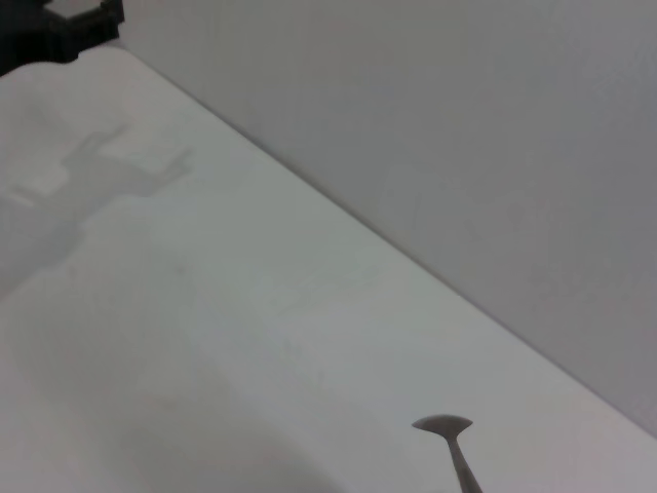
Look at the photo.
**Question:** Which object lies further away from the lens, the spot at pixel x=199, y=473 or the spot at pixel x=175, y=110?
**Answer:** the spot at pixel x=175, y=110

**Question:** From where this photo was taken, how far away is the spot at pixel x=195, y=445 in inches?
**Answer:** about 15.6 inches

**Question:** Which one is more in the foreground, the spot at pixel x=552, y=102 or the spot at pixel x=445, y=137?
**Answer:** the spot at pixel x=552, y=102

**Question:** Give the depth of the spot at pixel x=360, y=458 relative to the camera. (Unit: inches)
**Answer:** about 16.3 inches

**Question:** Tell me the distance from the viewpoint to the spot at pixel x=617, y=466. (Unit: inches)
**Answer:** about 17.6 inches

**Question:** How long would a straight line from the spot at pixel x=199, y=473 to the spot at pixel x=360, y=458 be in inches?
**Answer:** about 4.1 inches

